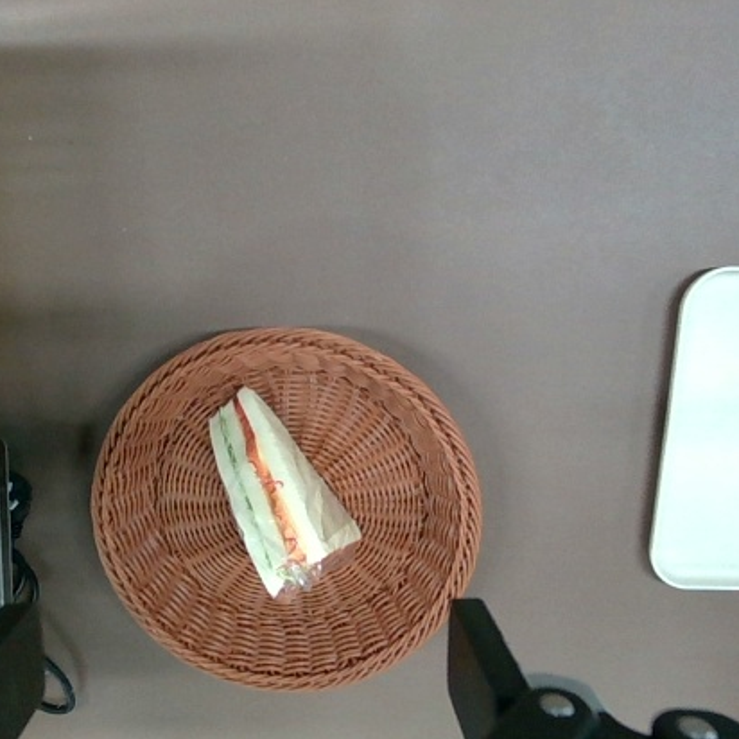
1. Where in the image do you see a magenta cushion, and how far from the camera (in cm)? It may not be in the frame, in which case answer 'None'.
None
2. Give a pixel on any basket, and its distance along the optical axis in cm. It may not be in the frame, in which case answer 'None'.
[171, 567], 57.3 centimetres
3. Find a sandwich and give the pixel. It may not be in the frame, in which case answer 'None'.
[278, 492]
